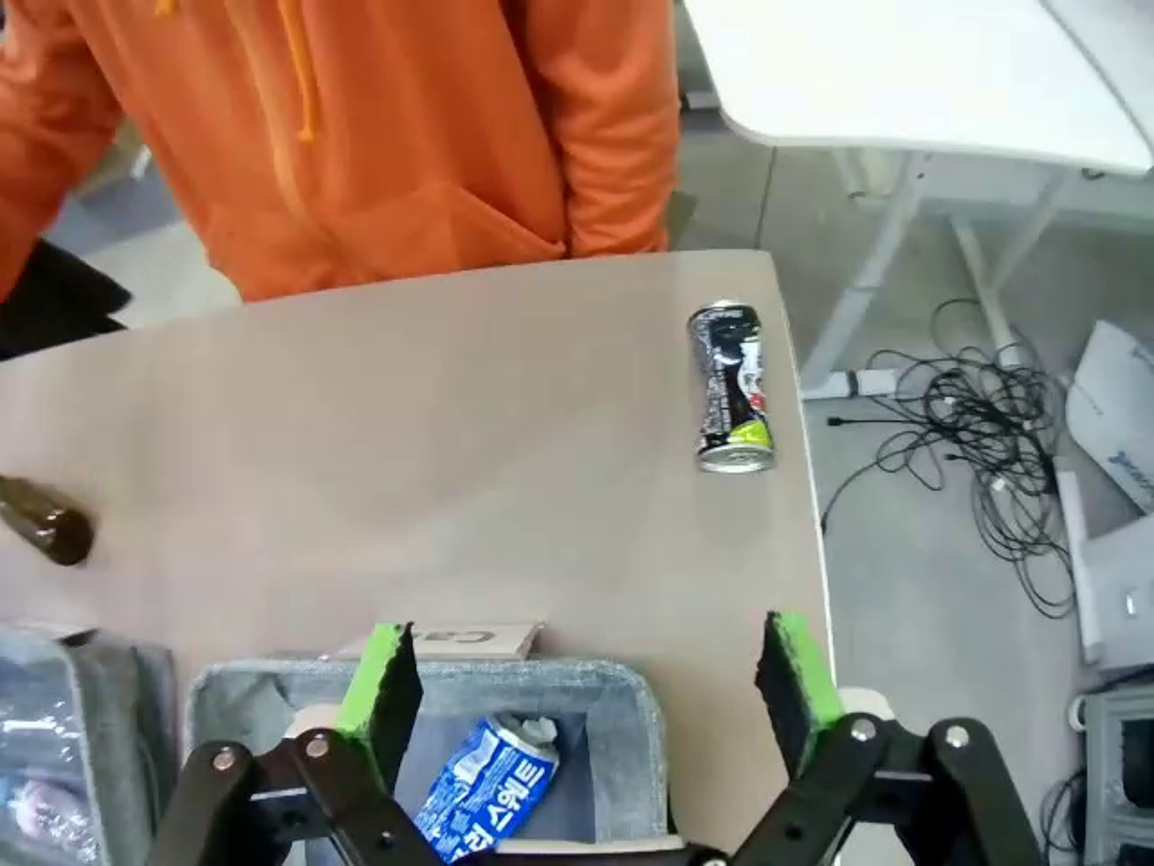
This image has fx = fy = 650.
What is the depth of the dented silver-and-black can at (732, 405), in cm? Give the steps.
Real span ~ 11.6 cm
Opposite edges: (725, 301), (737, 472)
Apparent span = sqrt((737 - 725)**2 + (472 - 301)**2) = 171 px
Distance from the camera = focal length * real span / apparent span = 650 * 11.6 / 171 = 44.1 cm
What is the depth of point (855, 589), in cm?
123.5
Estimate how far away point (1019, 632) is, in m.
1.153
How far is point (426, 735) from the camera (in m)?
0.389
